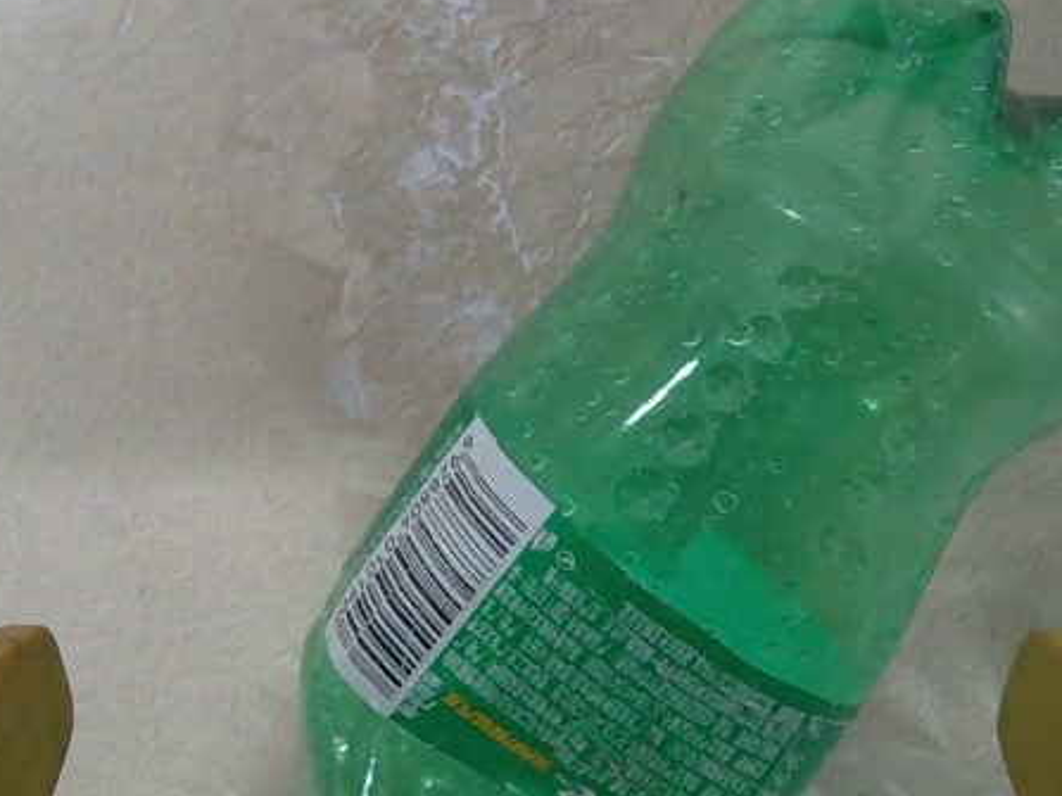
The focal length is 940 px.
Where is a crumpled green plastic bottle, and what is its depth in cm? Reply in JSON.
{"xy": [773, 485], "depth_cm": 9.4}
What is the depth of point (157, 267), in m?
0.161
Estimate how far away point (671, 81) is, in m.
0.161
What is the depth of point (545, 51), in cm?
16.2
